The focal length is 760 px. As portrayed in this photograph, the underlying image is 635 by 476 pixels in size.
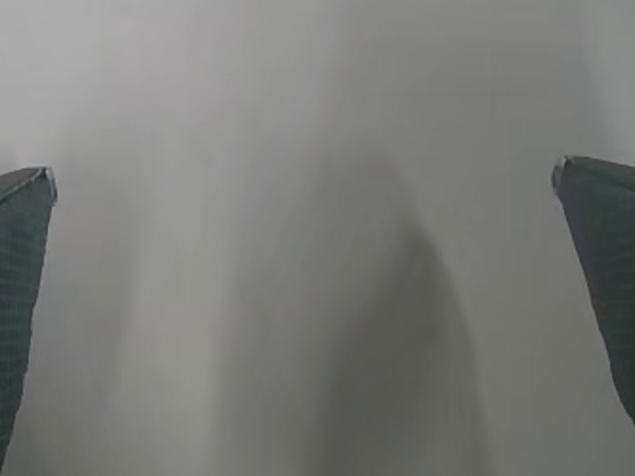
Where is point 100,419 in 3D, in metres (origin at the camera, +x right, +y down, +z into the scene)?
(-0.029, 0.024, 0.101)

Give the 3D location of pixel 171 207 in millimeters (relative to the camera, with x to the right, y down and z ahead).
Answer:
(-22, -5, 113)

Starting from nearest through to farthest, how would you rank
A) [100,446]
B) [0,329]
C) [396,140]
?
[0,329]
[100,446]
[396,140]

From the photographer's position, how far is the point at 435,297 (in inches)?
4.84

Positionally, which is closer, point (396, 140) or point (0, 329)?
point (0, 329)

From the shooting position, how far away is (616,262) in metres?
0.091

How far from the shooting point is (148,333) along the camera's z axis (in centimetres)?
10.6

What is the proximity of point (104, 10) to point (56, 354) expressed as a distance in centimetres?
5.7

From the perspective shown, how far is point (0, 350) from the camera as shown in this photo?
0.077m

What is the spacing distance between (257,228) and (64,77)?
3.8 cm

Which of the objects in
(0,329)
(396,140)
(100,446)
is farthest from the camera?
(396,140)

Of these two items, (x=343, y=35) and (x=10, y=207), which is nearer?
(x=10, y=207)

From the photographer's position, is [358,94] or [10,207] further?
[358,94]

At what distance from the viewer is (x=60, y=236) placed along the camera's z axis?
10.5 cm

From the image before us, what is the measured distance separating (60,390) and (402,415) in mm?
49

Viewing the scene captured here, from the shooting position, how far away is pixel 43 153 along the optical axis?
0.108 meters

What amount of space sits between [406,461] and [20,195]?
66 mm

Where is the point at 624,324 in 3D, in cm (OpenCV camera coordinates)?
(3.4, 0.9, 9.0)

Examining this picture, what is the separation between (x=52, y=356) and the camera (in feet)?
0.329

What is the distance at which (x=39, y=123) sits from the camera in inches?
4.29

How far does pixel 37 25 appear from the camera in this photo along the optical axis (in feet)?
0.376

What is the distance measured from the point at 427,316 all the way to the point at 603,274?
0.107ft

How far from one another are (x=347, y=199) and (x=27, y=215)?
55 millimetres
